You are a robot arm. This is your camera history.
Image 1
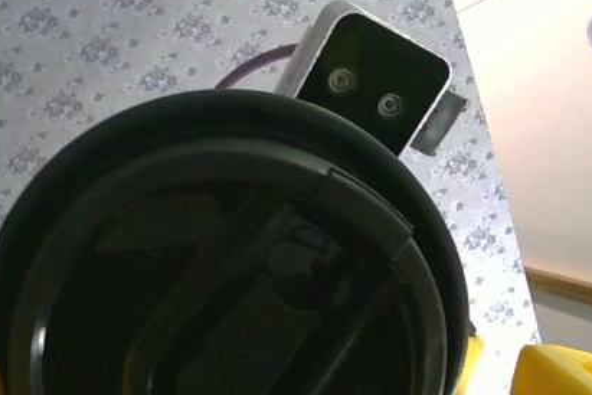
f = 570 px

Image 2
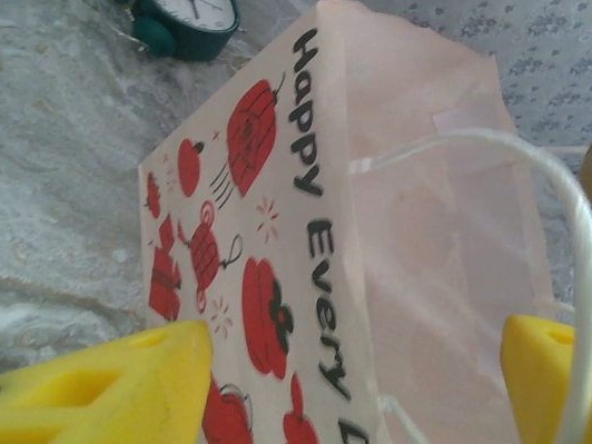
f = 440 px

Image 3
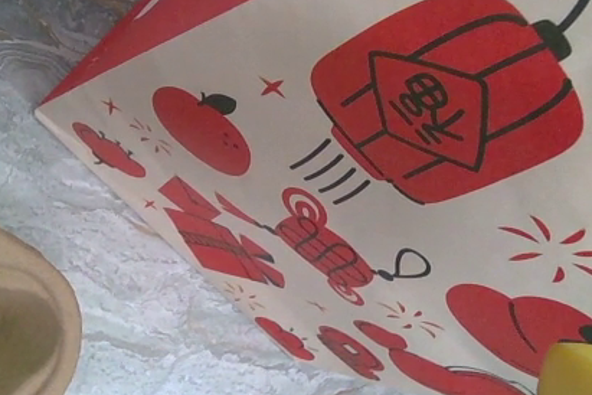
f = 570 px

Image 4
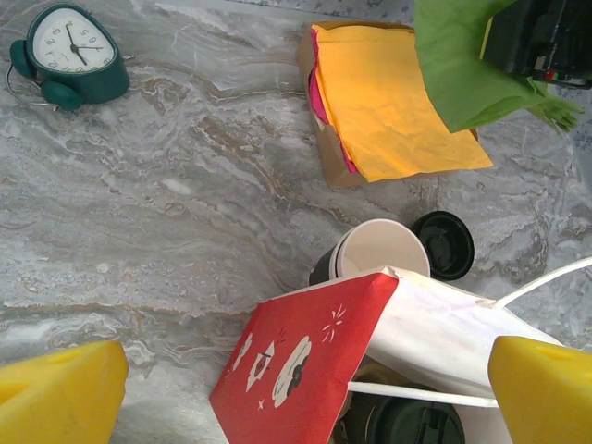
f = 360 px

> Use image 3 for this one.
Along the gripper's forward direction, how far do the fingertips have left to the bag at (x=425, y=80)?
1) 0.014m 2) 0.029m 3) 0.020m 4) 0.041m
4
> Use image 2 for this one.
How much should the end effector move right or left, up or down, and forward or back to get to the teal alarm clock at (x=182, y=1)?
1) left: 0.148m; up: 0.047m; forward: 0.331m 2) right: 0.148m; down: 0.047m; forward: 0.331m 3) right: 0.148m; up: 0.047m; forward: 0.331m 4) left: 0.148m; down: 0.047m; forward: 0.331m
1
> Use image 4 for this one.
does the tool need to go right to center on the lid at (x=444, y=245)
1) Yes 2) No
1
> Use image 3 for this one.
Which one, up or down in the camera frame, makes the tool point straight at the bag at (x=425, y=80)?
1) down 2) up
2
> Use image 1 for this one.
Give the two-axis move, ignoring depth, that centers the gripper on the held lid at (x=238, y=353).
left: 0.002m; up: 0.006m
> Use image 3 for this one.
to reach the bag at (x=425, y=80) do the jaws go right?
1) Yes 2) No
1
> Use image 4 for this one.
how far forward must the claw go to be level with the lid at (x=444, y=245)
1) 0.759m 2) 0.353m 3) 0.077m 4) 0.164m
2
